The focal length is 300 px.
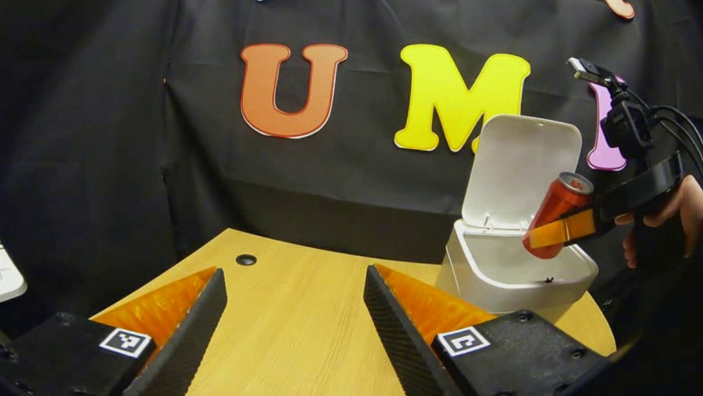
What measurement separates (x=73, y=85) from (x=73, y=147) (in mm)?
155

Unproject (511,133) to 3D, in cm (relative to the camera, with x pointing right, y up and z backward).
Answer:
(22.1, 8.5, -33.9)

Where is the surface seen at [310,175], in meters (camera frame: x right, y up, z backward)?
(-0.098, 0.060, -0.685)

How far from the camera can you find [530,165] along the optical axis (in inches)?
13.99

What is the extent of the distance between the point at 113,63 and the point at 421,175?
2.577ft

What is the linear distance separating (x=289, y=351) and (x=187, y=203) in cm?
56.7

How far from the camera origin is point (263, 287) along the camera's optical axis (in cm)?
54.0

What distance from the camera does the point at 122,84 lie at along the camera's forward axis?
458 mm

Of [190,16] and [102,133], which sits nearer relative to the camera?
[102,133]

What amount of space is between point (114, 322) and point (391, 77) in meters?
0.669

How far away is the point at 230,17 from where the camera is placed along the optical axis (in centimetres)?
58.8

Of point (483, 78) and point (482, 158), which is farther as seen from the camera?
point (483, 78)

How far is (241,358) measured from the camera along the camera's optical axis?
36.3cm

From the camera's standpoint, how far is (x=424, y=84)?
1.933 feet

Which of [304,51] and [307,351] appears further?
[304,51]

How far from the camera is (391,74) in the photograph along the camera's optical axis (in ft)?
1.961

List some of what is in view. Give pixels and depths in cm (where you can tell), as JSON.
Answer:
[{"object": "wooden table", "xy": [304, 364], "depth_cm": 38.3}, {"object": "red pop can", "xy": [559, 212]}, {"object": "white desktop bin", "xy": [511, 271], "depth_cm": 43.2}]

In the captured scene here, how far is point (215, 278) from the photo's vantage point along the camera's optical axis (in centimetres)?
13.0
